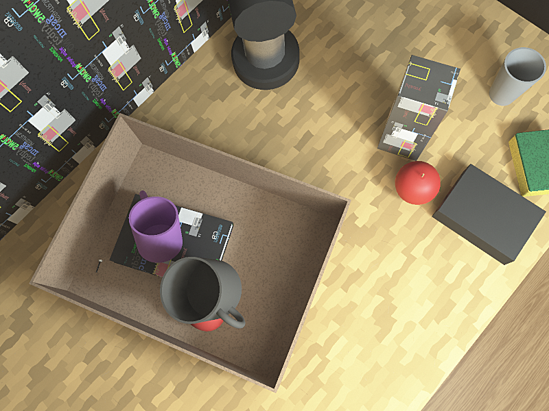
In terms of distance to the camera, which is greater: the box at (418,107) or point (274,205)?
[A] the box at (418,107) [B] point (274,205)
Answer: [B]
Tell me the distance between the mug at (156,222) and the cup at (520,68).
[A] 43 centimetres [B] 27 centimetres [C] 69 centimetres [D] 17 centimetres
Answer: [C]
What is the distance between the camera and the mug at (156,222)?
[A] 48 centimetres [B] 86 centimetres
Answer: [B]
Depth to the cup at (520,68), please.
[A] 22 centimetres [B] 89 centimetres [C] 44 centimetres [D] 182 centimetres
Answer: [B]
